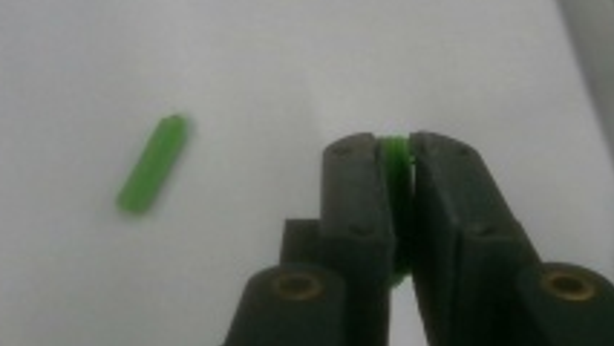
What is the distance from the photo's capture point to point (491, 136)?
0.497 feet

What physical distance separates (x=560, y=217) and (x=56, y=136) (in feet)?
0.41

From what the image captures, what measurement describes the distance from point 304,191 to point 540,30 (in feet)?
0.24

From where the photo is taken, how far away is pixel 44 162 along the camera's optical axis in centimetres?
15.3

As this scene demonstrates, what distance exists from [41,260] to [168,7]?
68mm

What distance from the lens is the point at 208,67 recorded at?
15.5 cm

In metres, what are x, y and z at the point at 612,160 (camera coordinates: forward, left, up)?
(0.150, -0.075, 0.003)

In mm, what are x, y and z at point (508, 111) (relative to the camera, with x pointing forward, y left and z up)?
(152, -50, 15)

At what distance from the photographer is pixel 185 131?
0.15 m

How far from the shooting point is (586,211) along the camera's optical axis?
14.9 centimetres

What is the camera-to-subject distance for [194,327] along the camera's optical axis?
14.9cm

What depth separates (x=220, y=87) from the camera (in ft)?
0.51

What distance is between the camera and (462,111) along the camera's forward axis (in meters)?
0.15

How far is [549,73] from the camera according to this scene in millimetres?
153

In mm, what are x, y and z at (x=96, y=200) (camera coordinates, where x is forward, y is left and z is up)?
(152, 50, -6)

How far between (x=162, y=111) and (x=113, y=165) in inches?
0.69

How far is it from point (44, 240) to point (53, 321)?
0.062 feet
